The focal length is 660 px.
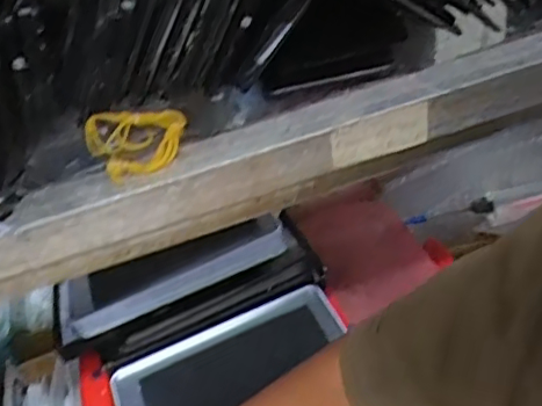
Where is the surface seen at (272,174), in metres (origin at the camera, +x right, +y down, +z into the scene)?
(0.001, -0.014, 0.320)

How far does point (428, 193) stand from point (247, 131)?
0.34 metres

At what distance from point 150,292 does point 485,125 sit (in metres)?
0.30

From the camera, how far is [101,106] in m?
0.34

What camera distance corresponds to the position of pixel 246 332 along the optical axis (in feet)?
1.73

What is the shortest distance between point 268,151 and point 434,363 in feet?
0.39

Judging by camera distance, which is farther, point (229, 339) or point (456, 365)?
point (229, 339)

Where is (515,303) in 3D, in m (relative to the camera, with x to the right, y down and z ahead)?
(0.094, 0.039, 0.258)

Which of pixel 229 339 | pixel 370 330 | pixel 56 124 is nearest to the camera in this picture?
pixel 370 330

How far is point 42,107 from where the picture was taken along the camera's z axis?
33.9 centimetres

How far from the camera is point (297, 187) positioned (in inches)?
12.96

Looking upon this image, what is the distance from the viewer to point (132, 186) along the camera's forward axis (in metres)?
0.31

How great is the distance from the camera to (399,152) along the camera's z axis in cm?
33.1

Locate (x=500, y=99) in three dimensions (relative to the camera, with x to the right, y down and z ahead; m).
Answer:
(0.111, -0.050, 0.324)

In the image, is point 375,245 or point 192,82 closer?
point 192,82

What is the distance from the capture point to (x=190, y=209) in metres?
0.32

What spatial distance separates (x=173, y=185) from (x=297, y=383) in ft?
0.36

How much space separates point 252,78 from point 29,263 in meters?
0.14

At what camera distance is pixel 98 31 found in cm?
32.3

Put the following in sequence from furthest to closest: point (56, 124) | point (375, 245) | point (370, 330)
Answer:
point (375, 245) > point (56, 124) > point (370, 330)

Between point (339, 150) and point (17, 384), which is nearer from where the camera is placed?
point (339, 150)

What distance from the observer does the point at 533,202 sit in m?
0.64

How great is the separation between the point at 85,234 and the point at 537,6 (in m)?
0.26
